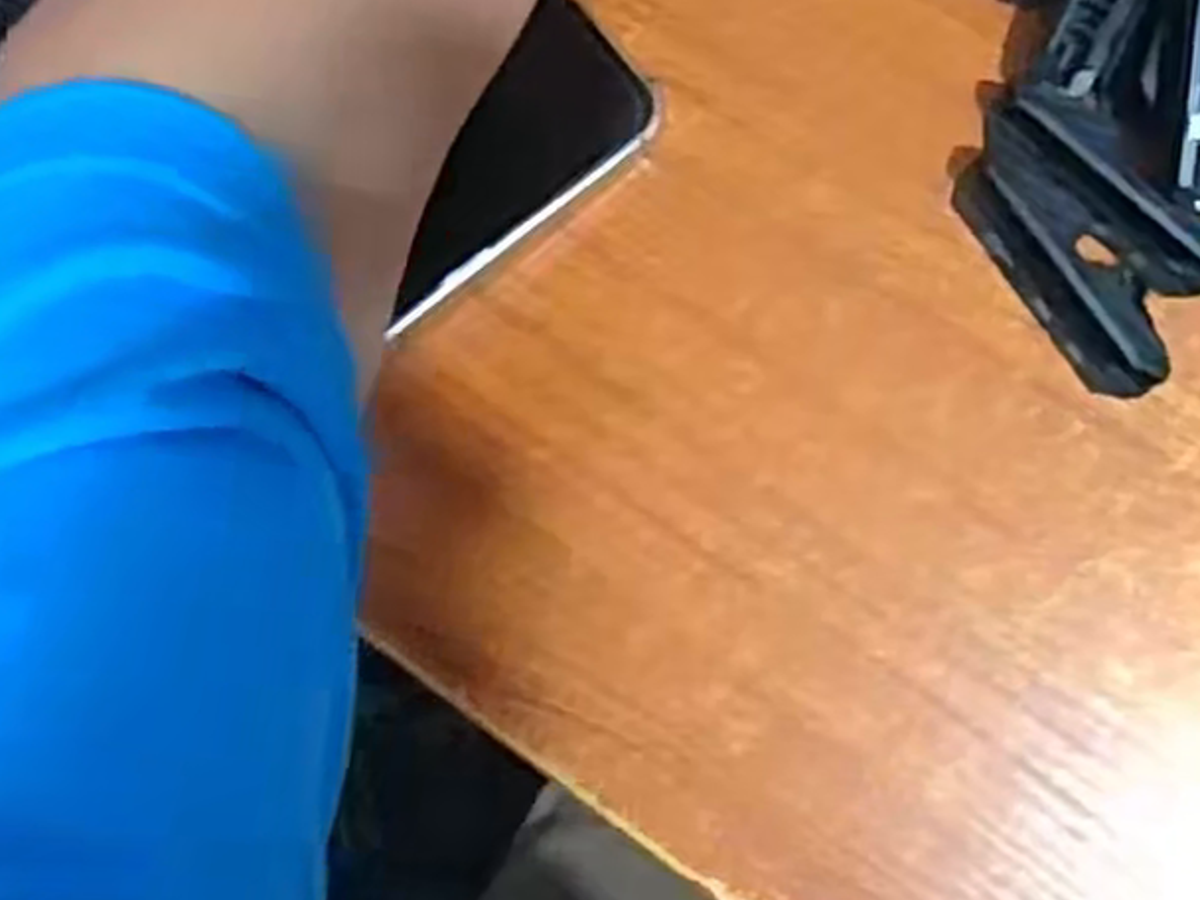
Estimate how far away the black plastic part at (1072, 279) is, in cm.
35.5
